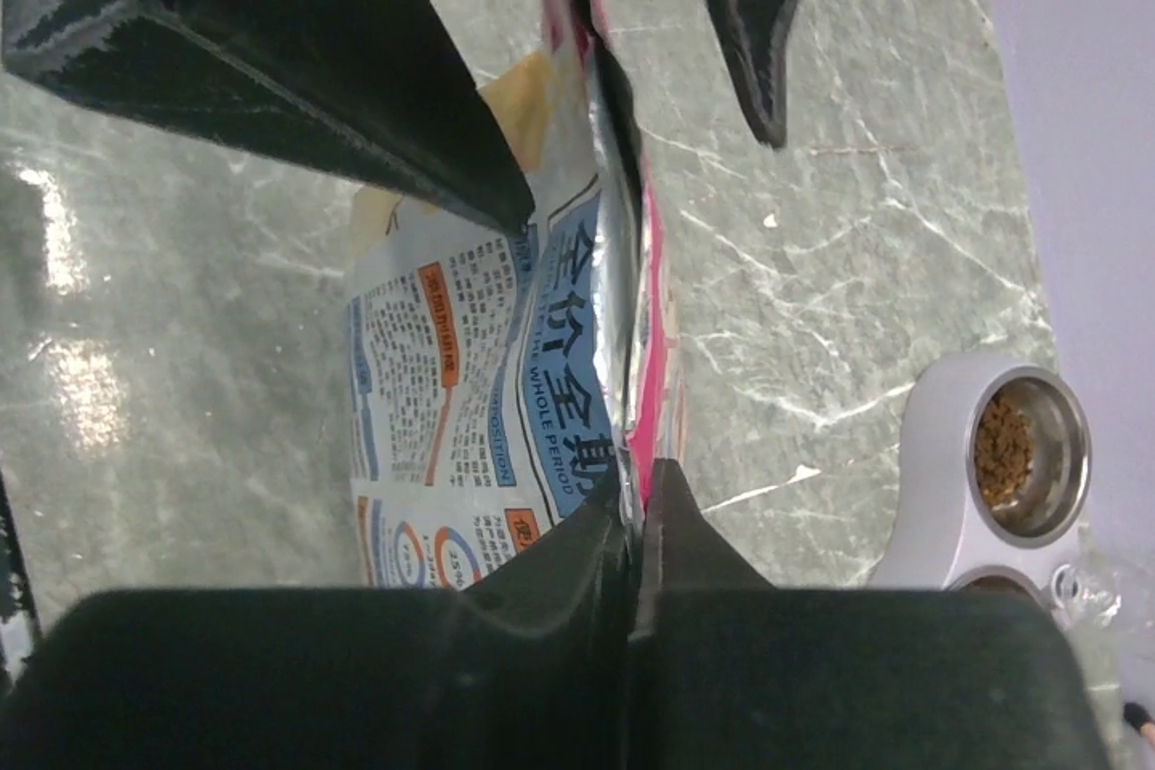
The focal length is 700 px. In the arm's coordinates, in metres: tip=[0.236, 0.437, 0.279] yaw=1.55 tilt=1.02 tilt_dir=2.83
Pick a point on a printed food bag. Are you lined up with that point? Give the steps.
Printed food bag: pixel (457, 344)
Spot straight below the gripper: (466, 452)
Error right in the picture ~ -0.032 m
Error up in the picture ~ 0.033 m
Picture right, in the arm's axes = (cos(yaw), sin(yaw)) = (cos(1.55), sin(1.55)) = (0.021, 1.000)
Picture up, in the arm's axes = (-sin(yaw), cos(yaw)) = (-1.000, 0.021)
Move = error right * picture right + error up * picture up = -0.032 * (0.021, 1.000) + 0.033 * (-1.000, 0.021) = (-0.034, -0.031) m
Goal = tip + move = (0.236, 0.437) + (-0.034, -0.031) = (0.202, 0.406) m
Distance to move = sqrt((-0.034)**2 + (-0.031)**2) = 0.046 m
Lined up (within 0.02 m)? 0.046 >= 0.02, so no
